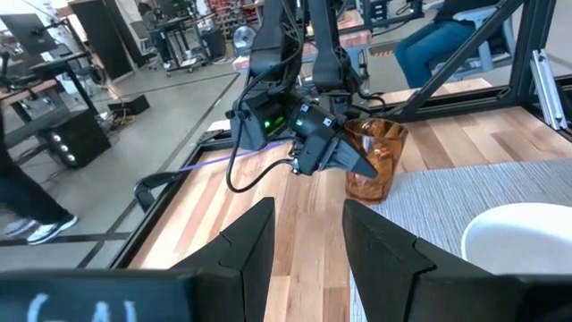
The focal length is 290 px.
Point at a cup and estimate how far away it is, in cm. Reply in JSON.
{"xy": [376, 134], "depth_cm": 43.8}
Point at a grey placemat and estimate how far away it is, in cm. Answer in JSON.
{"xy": [438, 198], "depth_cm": 45.8}
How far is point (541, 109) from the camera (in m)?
0.594
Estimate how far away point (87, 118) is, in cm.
362.5
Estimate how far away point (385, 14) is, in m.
1.875
